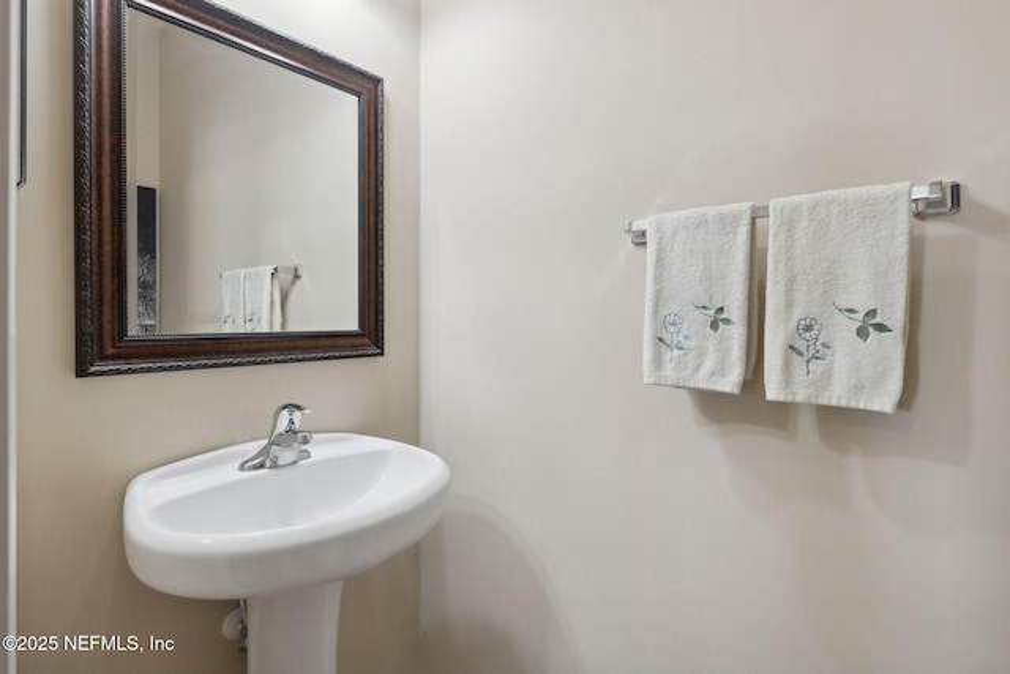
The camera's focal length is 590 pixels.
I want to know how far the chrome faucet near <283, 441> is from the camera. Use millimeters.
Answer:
around 1027 mm
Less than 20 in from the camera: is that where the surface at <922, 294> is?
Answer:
no
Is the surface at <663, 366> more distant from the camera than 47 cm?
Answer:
yes
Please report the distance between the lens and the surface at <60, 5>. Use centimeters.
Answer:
around 85.9 cm
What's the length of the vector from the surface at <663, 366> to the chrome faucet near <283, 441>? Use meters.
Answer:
around 0.654 m
